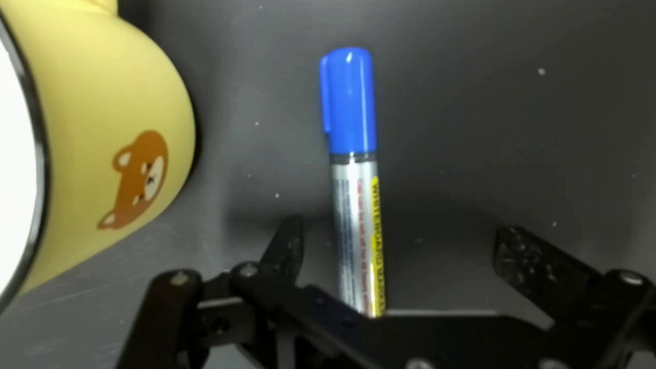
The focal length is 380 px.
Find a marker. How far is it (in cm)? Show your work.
Location: (347, 64)
Endpoints: (333, 183), (379, 181)
Size in pixels = √((379 - 333)² + (183 - 181)²) = 46 px
Real size ≈ 1.7 cm
Distance from the camera = focal length · real size / size in pixels = 380 · 1.7 / 46 = 14.0 cm
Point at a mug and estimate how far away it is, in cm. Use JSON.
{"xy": [99, 135], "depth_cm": 8.4}
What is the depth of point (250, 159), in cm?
15.1
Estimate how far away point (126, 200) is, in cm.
10.2
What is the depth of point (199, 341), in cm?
8.8
